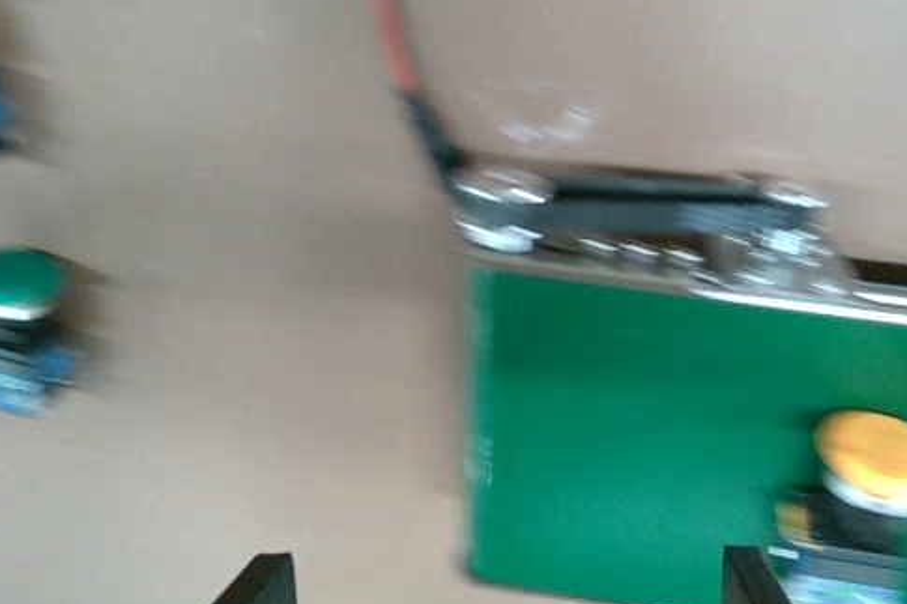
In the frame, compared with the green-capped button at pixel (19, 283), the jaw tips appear lower.
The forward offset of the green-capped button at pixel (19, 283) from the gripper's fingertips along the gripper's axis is 0.168 m.
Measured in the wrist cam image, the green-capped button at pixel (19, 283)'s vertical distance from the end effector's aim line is 0.052 m up.
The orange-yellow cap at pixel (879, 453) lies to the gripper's right.
